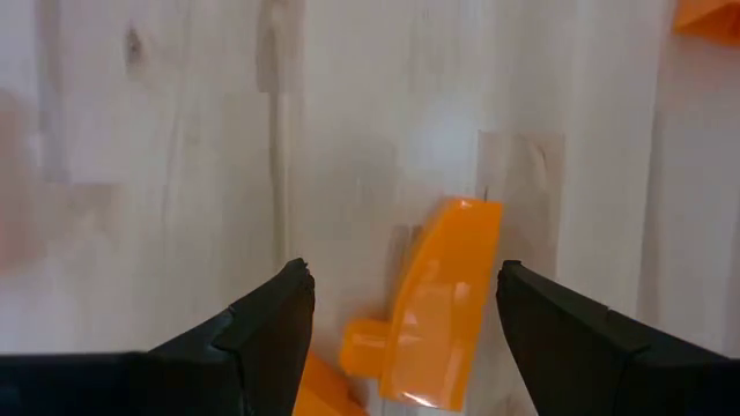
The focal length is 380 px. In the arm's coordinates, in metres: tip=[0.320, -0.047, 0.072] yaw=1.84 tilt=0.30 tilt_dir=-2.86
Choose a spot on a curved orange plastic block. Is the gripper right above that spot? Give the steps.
Curved orange plastic block: pixel (438, 303)
Going straight down, the gripper lands at: (394, 241)
Error right in the image ≈ 0.018 m
Error up in the image ≈ -0.022 m
Image right, in the arm's axes = (cos(yaw), sin(yaw)) = (cos(1.84), sin(1.84)) = (-0.266, 0.964)
Image up, in the arm's axes = (-sin(yaw), cos(yaw)) = (-0.964, -0.266)
Move = error right · image right + error up · image up = 0.018 · (-0.266, 0.964) + (-0.022) · (-0.964, -0.266) = (0.016, 0.023) m
Goal = tip + move = (0.320, -0.047) + (0.016, 0.023) = (0.336, -0.024) m
Length of the move = √(0.016² + 0.023²) = 0.028 m
Lined up (within 0.02 m)? 0.028 ≥ 0.02, so no
